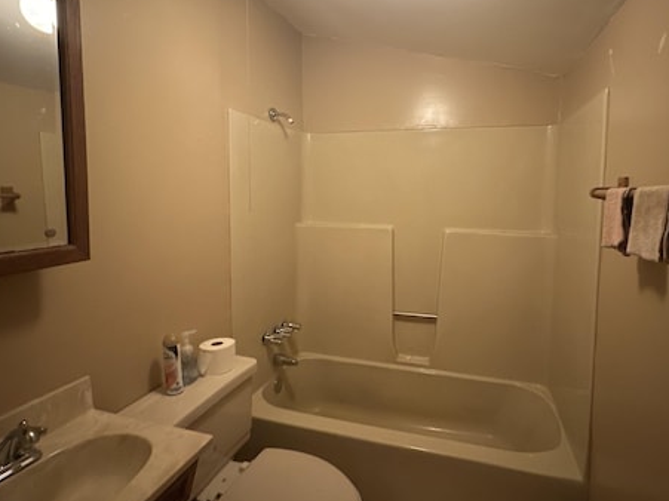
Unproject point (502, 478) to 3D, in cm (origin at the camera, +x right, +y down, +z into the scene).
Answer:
(70, 93, 157)

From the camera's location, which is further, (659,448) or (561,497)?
(561,497)

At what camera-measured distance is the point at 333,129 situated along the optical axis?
7.80 ft

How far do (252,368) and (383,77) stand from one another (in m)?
1.80

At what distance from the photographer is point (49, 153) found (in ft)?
3.20

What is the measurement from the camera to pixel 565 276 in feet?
5.97

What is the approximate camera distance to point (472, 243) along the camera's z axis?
2.19 metres

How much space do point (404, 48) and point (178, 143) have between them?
1.42 metres

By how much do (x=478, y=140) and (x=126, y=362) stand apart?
79.7 inches

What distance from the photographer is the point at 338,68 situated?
2283 millimetres

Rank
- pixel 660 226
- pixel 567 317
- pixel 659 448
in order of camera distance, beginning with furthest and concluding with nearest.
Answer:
1. pixel 567 317
2. pixel 659 448
3. pixel 660 226

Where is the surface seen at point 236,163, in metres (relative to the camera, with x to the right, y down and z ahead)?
(-0.45, -0.42, 1.77)

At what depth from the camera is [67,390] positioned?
1.15 metres

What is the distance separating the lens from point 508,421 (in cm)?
219

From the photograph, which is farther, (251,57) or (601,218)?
(251,57)

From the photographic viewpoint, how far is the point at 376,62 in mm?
2207

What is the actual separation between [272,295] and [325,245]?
0.49 m

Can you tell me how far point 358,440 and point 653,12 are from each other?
6.33 feet

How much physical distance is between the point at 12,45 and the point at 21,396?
87 cm

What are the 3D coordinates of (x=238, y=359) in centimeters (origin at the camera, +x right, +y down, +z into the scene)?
(-39, 44, 164)

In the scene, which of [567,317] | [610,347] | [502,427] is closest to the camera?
[610,347]

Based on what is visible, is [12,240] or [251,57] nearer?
[12,240]

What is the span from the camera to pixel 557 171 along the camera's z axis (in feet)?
6.49
